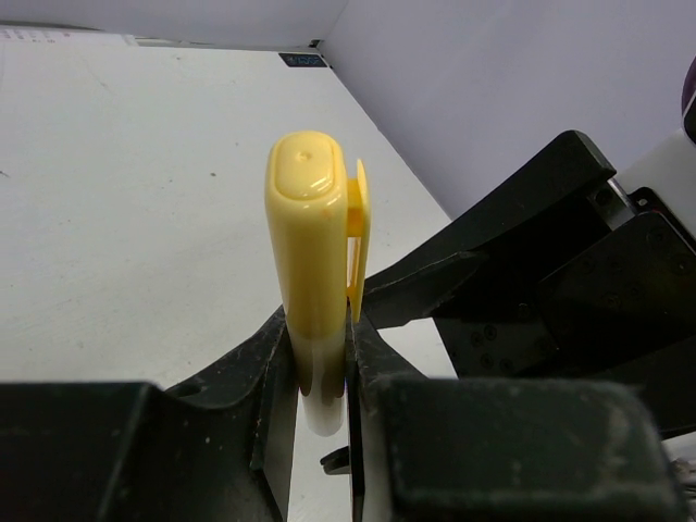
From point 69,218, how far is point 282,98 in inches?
15.61

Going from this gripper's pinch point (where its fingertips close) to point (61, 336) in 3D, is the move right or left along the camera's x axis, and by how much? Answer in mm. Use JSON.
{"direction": "left", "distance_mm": 222}

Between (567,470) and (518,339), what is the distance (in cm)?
14.7

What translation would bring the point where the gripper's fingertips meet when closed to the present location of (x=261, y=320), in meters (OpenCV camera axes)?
(-0.078, 0.042, 0.306)

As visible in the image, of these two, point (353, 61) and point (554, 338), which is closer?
point (554, 338)

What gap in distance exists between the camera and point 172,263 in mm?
431

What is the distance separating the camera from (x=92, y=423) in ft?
0.107

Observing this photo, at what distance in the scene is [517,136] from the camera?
715mm

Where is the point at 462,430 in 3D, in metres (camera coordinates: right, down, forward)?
(0.009, 0.012, 0.032)

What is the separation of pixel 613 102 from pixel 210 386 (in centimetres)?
73.9

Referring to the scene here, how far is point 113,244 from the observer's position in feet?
1.336

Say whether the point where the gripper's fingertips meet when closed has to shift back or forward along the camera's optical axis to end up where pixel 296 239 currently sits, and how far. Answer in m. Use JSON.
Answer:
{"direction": "back", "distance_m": 0.069}

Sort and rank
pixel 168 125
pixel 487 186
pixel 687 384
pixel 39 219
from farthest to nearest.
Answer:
pixel 487 186 → pixel 168 125 → pixel 39 219 → pixel 687 384

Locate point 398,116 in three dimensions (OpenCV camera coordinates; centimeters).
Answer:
(11.5, -28.9, 83.2)

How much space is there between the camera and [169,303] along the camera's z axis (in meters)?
0.408

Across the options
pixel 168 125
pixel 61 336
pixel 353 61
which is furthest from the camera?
pixel 353 61

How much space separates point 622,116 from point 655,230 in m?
0.621

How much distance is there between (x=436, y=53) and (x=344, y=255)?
0.775 metres

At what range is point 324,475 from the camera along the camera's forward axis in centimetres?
40.0

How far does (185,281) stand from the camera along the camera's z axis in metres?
0.429

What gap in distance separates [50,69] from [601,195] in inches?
22.02

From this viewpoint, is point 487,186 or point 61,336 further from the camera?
point 487,186

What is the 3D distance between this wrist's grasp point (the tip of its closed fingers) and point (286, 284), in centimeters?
5.9

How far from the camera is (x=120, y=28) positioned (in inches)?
22.66

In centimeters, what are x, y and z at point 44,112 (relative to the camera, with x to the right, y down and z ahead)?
(-30.7, -15.8, 43.8)

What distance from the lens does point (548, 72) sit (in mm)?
656

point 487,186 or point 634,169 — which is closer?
point 634,169
